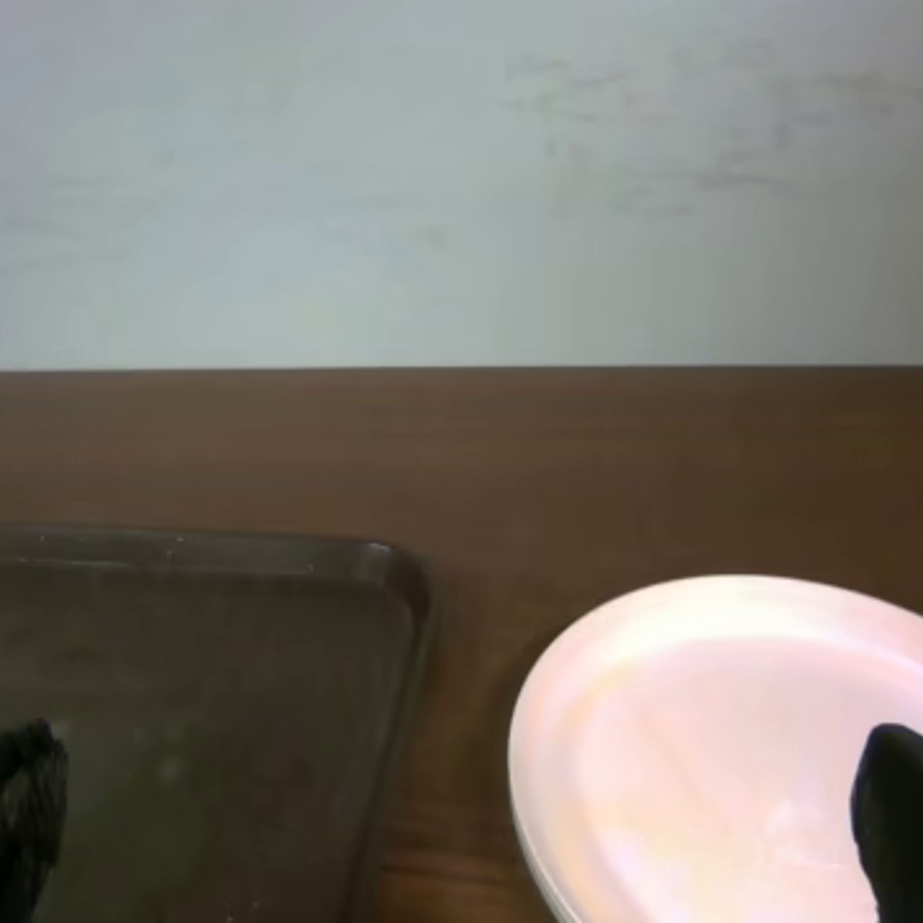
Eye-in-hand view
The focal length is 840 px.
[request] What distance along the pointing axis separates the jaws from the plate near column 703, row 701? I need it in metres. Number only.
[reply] 0.177
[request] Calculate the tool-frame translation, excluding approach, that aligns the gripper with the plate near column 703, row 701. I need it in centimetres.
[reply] 9.4 to the right; 14.4 down
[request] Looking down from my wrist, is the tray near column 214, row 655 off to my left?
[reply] Yes
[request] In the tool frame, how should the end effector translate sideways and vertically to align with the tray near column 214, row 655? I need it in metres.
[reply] 0.106 to the left; 0.157 down
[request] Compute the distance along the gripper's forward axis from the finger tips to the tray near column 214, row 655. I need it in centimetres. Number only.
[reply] 22.1
